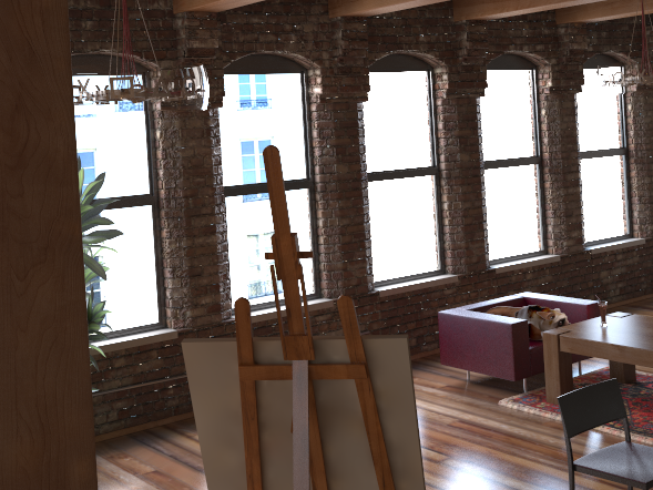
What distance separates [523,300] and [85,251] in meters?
3.79

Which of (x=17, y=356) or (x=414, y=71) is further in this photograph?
(x=414, y=71)

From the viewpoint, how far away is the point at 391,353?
2.91 m

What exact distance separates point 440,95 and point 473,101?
14.9 inches

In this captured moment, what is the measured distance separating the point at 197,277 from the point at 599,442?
328 centimetres

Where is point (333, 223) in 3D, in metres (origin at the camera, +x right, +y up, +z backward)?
(0.06, 0.19, -8.62)

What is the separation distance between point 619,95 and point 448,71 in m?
2.89

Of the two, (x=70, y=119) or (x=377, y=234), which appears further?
(x=377, y=234)

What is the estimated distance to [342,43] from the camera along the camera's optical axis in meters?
8.28

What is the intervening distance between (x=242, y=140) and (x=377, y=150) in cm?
143

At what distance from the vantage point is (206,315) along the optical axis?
796 centimetres

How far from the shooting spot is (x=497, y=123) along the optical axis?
32.6 ft

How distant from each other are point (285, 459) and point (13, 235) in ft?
4.15

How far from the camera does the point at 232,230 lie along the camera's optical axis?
8.22 metres

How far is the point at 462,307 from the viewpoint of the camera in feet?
27.3

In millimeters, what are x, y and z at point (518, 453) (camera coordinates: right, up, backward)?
(1244, -1344, -6465)

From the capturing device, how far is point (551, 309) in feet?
26.2

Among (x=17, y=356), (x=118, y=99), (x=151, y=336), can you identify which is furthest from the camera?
(x=151, y=336)

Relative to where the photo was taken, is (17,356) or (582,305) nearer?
(17,356)

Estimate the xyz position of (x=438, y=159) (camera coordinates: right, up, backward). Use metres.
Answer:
(1.08, 0.83, -9.45)

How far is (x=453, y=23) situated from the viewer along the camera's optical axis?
9.21 metres

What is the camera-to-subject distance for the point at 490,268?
9729 millimetres

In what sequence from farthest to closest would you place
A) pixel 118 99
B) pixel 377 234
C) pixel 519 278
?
1. pixel 519 278
2. pixel 377 234
3. pixel 118 99
